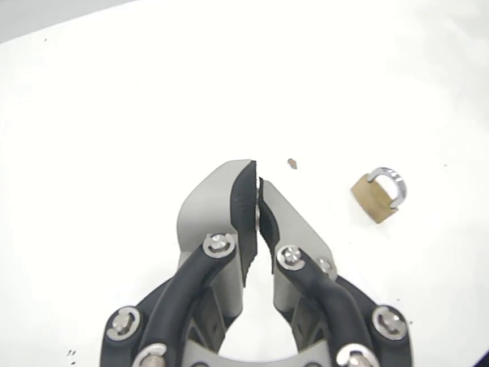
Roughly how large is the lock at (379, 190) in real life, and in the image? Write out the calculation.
Actual size ~ 4.3 cm
Edge pixels: (366, 174), (397, 211)
Size in pixels = sqrt((397 - 366)**2 + (211 - 174)**2) = 48 px
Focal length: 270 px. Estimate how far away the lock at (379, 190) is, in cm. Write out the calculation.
Distance = focal length * actual size / size in pixels = 270 * 4.3 / 48 = 24.2 cm
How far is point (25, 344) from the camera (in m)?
0.200
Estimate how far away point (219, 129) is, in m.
0.302
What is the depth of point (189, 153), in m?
0.286
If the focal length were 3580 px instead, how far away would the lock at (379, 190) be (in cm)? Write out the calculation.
Distance = focal length * actual size / size in pixels = 3580 * 4.3 / 48 = 320.7 cm
